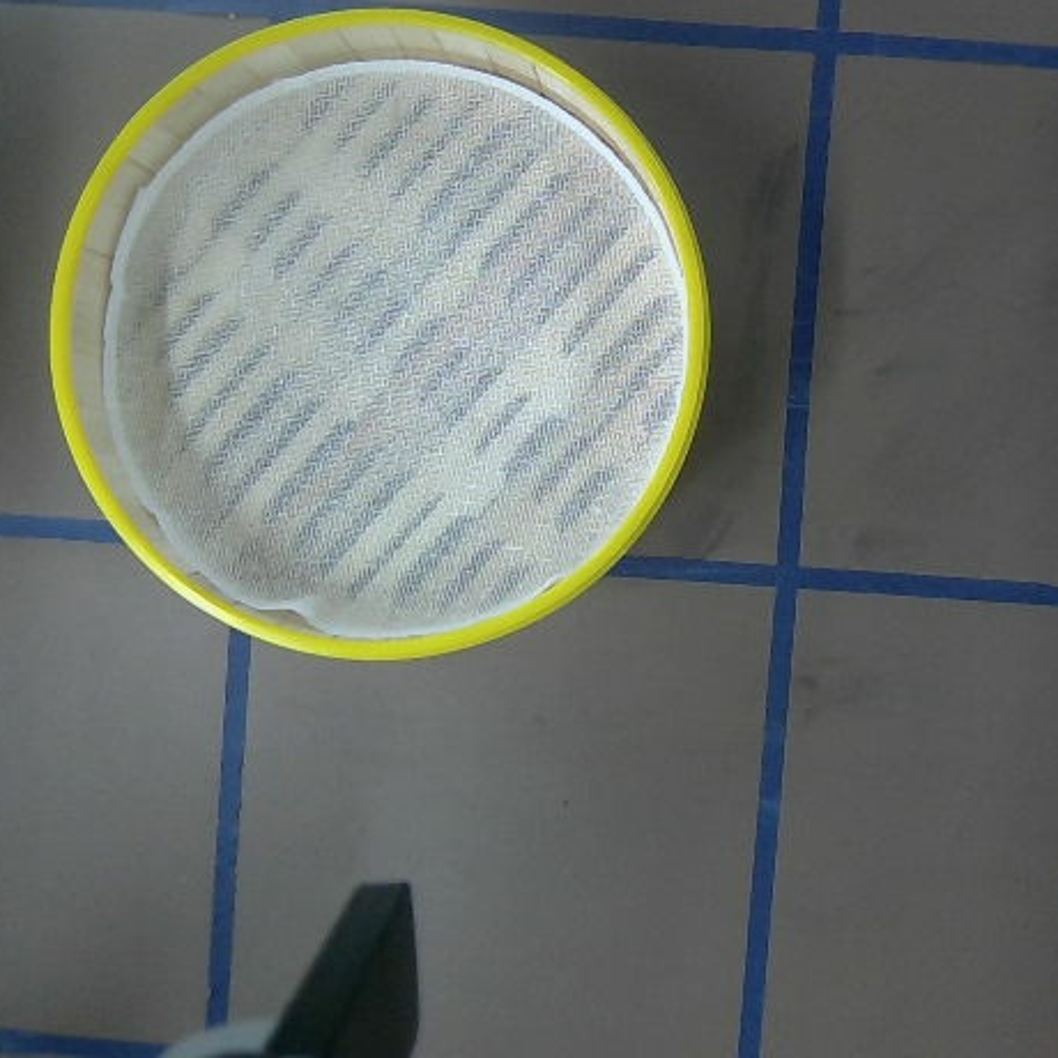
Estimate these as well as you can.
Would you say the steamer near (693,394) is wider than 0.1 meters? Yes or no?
yes
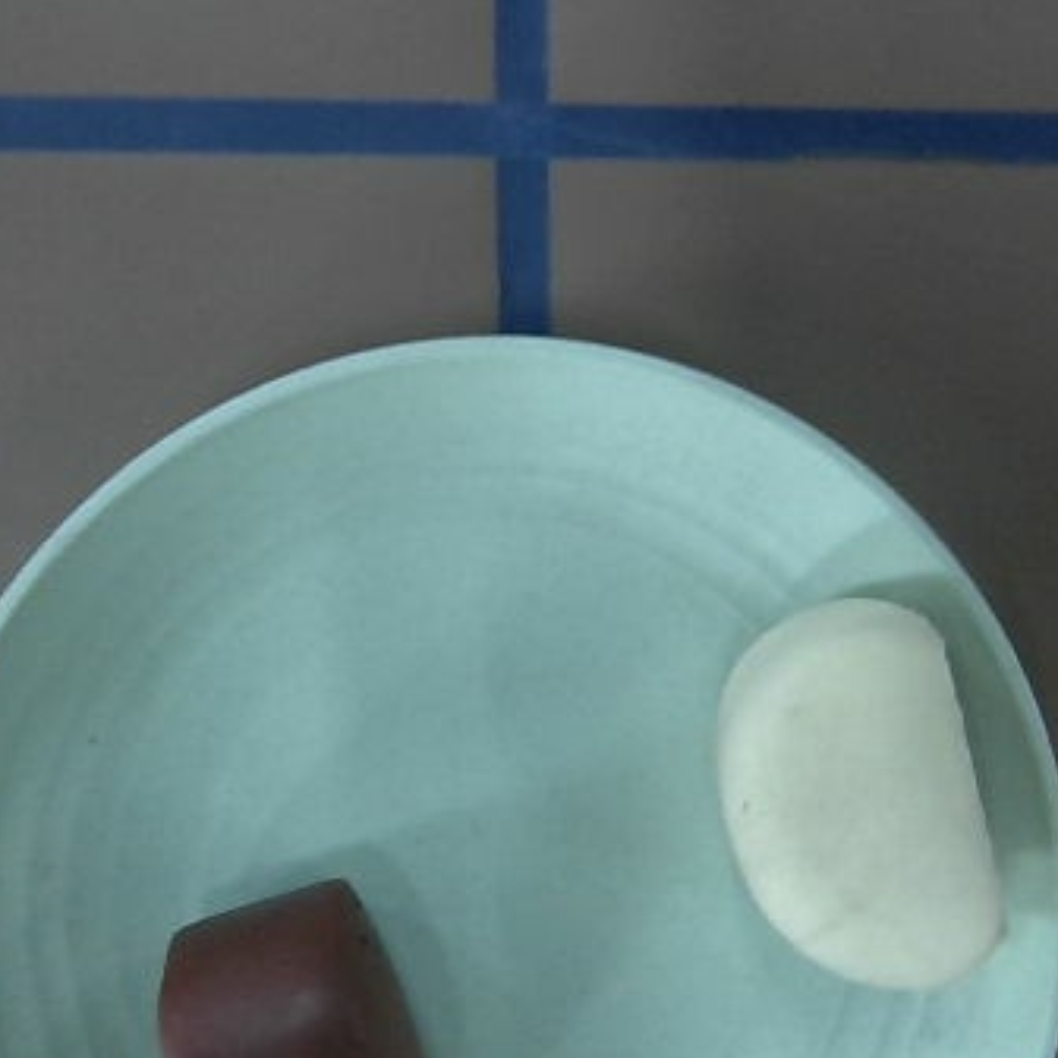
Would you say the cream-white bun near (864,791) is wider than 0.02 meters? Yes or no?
yes
